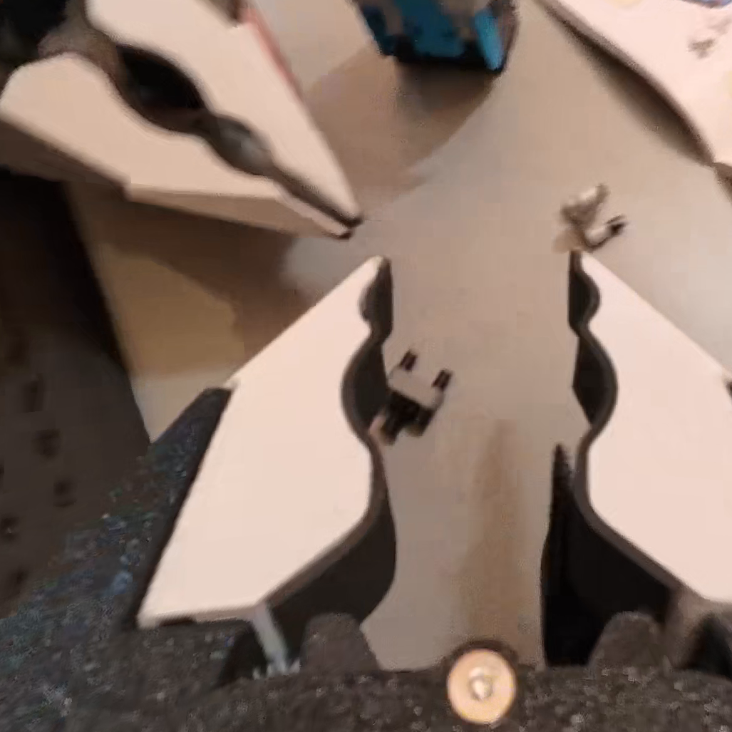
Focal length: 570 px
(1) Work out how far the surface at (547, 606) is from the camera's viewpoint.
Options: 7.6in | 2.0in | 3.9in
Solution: 7.6in
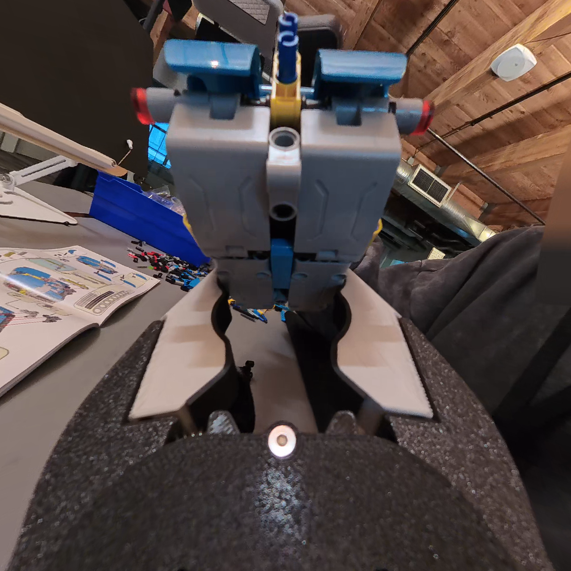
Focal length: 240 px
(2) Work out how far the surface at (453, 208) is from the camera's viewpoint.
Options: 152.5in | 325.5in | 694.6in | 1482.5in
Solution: 152.5in
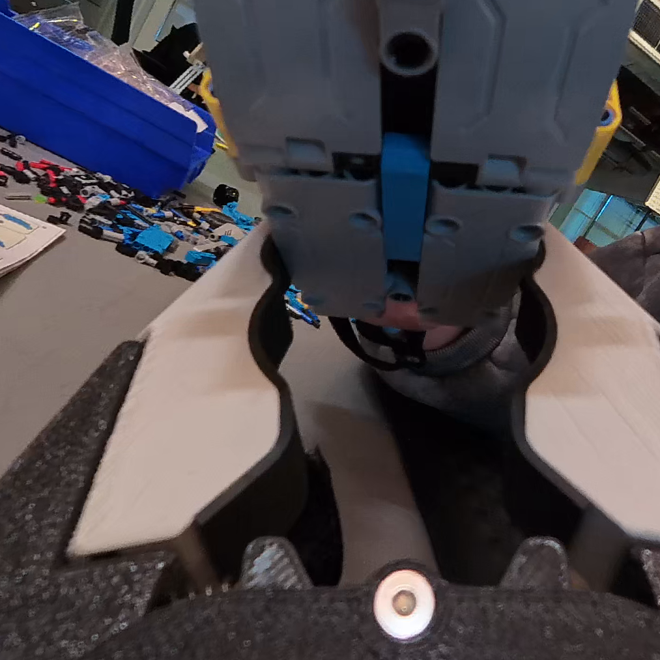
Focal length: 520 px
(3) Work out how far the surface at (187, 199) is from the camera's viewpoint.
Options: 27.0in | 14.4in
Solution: 27.0in
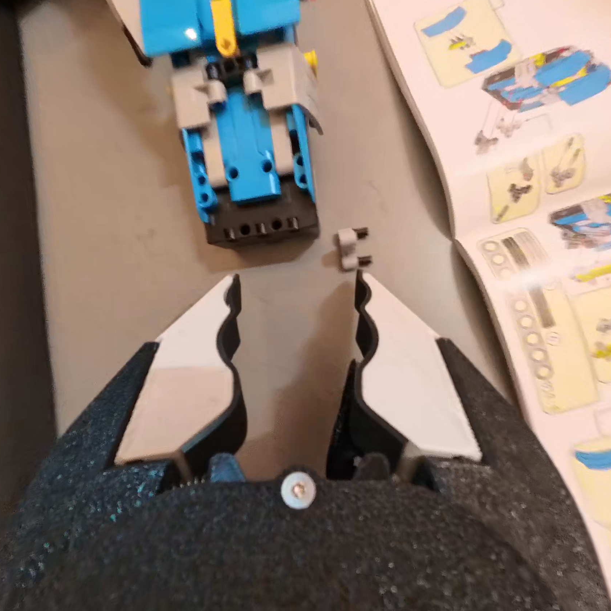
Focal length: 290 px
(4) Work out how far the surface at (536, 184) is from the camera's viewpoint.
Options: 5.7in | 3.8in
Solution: 5.7in
